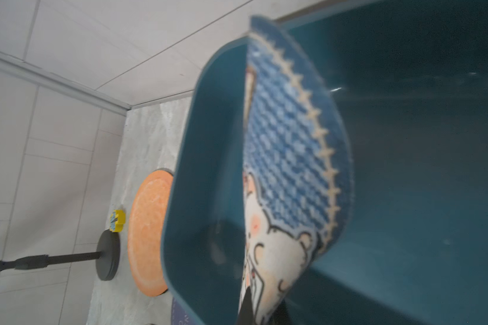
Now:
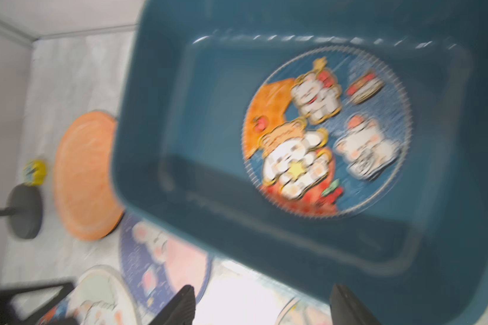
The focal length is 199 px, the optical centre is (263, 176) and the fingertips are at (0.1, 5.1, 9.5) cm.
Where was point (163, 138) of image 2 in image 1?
[213, 201]
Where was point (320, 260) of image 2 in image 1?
out of view
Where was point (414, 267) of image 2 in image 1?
out of view
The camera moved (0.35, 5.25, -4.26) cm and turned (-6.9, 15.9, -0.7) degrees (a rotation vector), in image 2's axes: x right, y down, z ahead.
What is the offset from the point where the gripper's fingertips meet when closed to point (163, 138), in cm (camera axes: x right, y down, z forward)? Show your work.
Same point in image 1: (213, 201)
Lens distortion: small, but non-square pixels can throw off triangulation
Estimated depth ≈ 28.7 cm
Right of the camera ≈ -14.4 cm
Down from the camera ≈ -5.2 cm
From the fingertips = (right, down, depth) − fingertips = (-14.4, -5.2, 28.7) − (0.1, 5.1, 9.5) = (-14.5, -10.3, 19.2) cm
Is that point where the fingertips would close? no
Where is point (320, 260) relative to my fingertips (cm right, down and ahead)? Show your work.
Same point in image 1: out of view, so can't triangulate
Estimated depth ≈ 20.9 cm
Right of the camera ≈ 6.0 cm
Down from the camera ≈ 8.2 cm
From the fingertips = (right, down, depth) − fingertips = (6.0, 8.2, 20.9) − (0.1, 5.1, 9.5) = (5.9, 3.1, 11.4) cm
Is that point where the fingertips would close? no
